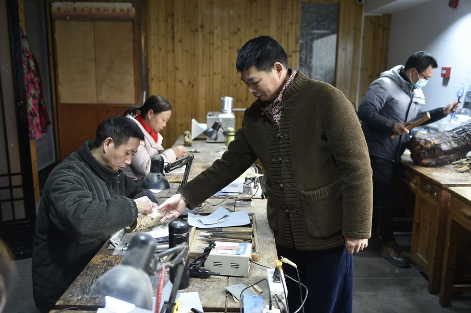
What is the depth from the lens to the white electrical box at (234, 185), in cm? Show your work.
Opposite edges: (220, 191), (243, 191)
True size parallel to the image plane ≈ 15.2 cm
Size in the image = 243 - 220 = 23 px
Focal length ≈ 400 px
Depth = focal length × true size / size in the image = 400 × 15.2 / 23 = 264.3 cm
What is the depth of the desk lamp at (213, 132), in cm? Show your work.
Opposite edges: (205, 135), (221, 121)
True size parallel to the image plane ≈ 19.2 cm
Size in the image = √((221 - 205)² + (135 - 121)²) = 21 px
Depth = focal length × true size / size in the image = 400 × 19.2 / 21 = 365.7 cm
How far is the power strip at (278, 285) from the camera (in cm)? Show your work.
Opposite edges: (275, 268), (281, 297)
True size parallel to the image plane ≈ 10.5 cm
Size in the image = √((281 - 275)² + (297 - 268)²) = 30 px
Depth = focal length × true size / size in the image = 400 × 10.5 / 30 = 140.0 cm
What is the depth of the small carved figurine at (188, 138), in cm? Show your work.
Opposite edges: (187, 130), (187, 146)
True size parallel to the image plane ≈ 17.9 cm
Size in the image = 146 - 130 = 16 px
Depth = focal length × true size / size in the image = 400 × 17.9 / 16 = 447.5 cm
